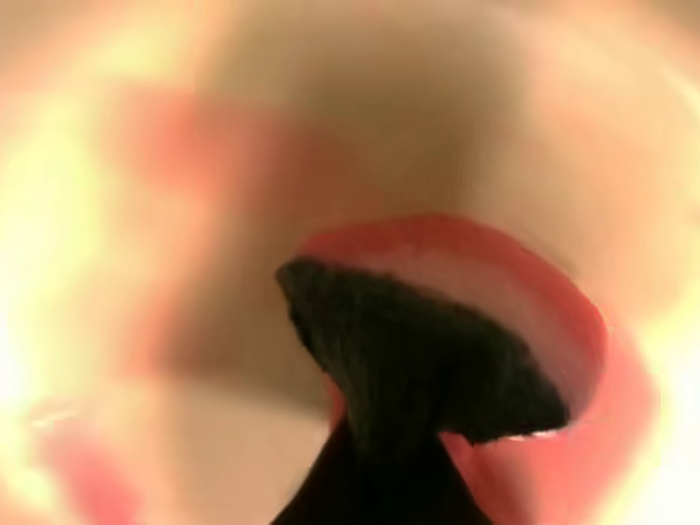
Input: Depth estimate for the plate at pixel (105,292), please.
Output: 9.7 centimetres
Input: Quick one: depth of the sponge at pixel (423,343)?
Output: 8.7 centimetres
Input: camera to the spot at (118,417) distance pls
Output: 10.7 centimetres
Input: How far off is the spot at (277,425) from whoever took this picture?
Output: 10.3 centimetres
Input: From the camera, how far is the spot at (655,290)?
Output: 8.3 centimetres
